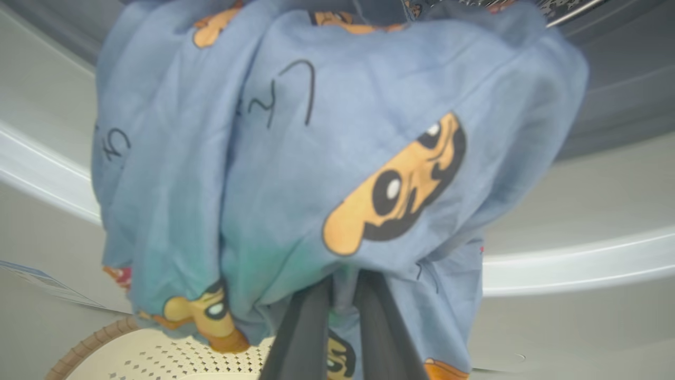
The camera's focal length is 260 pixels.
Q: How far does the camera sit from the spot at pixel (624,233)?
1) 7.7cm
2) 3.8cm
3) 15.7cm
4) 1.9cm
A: 3
